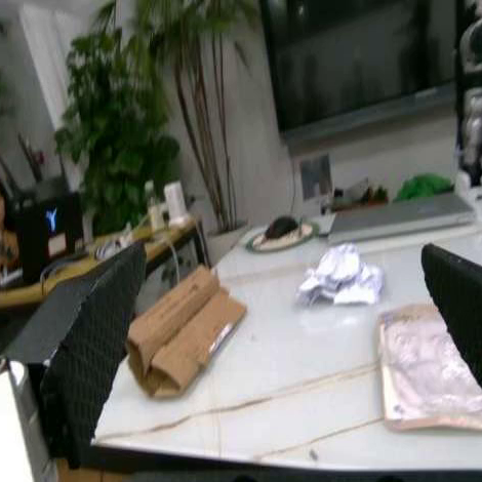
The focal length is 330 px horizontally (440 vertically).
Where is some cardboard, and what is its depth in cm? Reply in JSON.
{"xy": [174, 343], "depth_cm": 48.8}
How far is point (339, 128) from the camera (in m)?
2.391
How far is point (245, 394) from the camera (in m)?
0.420
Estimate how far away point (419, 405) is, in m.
0.323
